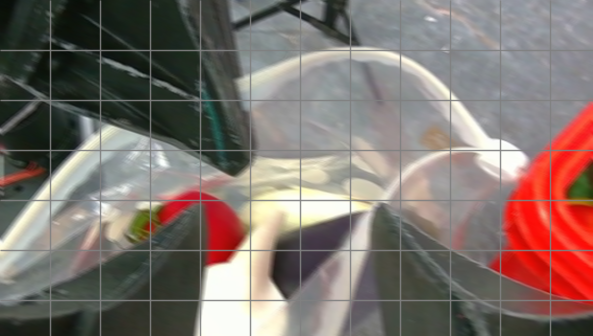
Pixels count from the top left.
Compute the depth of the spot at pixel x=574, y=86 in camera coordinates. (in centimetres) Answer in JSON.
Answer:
{"value_cm": 47.6}
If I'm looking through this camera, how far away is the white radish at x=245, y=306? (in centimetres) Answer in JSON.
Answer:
{"value_cm": 23.9}
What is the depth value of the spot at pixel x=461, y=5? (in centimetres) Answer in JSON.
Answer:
{"value_cm": 53.1}
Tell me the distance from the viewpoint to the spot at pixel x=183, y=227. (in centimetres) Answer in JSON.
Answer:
{"value_cm": 11.8}
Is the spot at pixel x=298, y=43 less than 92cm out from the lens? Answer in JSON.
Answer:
{"value": true}
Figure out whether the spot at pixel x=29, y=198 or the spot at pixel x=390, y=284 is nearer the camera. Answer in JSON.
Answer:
{"value": "spot at pixel x=390, y=284"}
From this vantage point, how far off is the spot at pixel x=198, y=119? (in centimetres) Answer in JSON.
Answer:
{"value_cm": 15.6}
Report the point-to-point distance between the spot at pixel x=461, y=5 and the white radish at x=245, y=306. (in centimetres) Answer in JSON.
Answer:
{"value_cm": 45.2}
